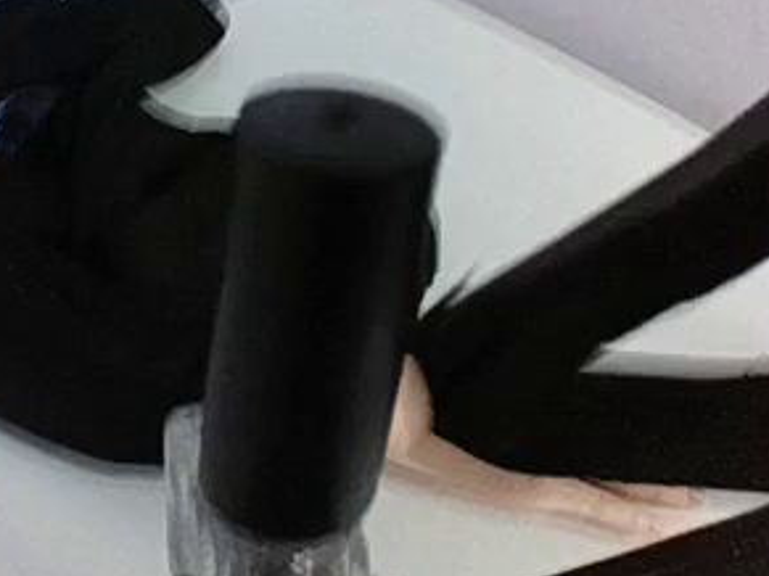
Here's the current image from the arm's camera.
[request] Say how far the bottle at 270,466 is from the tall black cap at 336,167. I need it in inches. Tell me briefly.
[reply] 1.0 inches
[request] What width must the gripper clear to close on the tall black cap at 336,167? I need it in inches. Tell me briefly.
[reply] The tall black cap at 336,167: about 0.6 inches.
